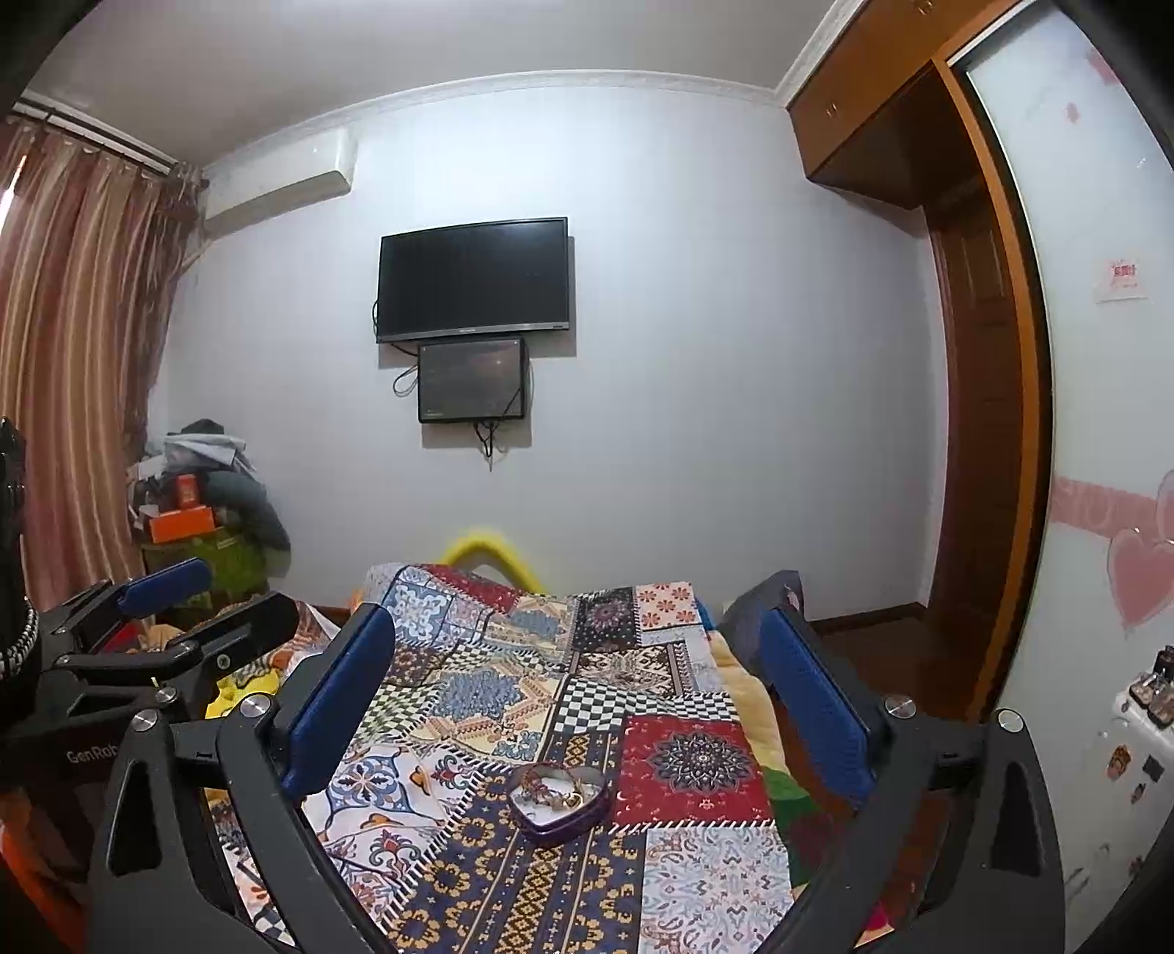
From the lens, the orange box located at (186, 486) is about 123.1 cm away.
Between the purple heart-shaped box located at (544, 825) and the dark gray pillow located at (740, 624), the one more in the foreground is the purple heart-shaped box.
